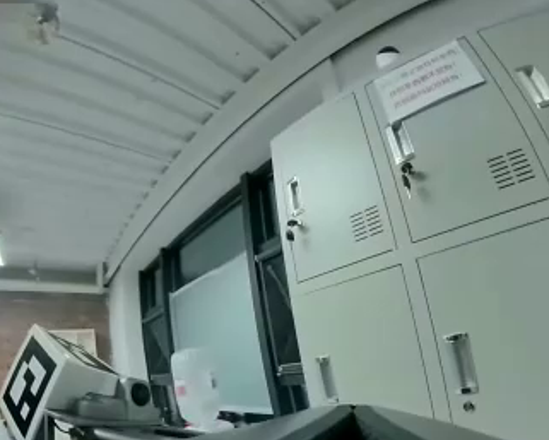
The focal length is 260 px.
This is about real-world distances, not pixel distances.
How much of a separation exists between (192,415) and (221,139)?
178.8 cm

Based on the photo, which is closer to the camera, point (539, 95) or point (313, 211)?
point (539, 95)

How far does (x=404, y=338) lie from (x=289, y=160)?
0.544 metres

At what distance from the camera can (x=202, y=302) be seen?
8.251 ft

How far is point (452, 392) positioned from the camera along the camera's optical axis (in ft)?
0.959

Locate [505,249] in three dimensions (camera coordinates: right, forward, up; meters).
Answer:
(0.356, 0.300, -0.028)

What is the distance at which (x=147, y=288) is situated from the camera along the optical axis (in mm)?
3744

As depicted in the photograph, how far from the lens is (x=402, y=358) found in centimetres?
37.6

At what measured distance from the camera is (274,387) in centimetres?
144.7

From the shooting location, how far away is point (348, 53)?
4.520ft

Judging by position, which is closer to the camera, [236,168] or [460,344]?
[460,344]

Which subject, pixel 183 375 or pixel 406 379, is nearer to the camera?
pixel 406 379

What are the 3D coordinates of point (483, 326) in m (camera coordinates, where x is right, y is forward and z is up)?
(0.323, 0.292, -0.157)

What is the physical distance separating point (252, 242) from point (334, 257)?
54.60 inches

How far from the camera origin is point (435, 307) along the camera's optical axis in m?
0.361

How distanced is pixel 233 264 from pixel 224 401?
1243mm

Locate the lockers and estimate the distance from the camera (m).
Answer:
(534, 300), 0.244 m

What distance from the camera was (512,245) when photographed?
293mm
